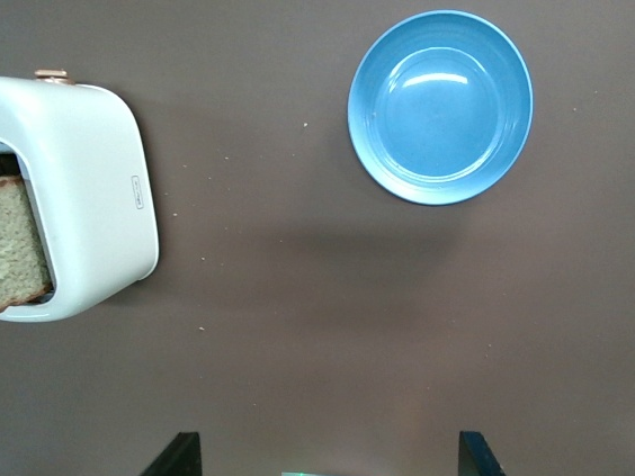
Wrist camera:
Prompt: Swinging the camera right or left would put the blue plate located at x=441, y=96 closer to the centre of view. Which is it?
Response: right

Prompt: After spinning the image half a turn, is the bread slice located at x=21, y=269 on the right-hand side?
Response: yes

Prompt: Would a rule saying the gripper must be to the left of the bread slice located at x=21, y=269, in the camera's view, be satisfied?
Response: no

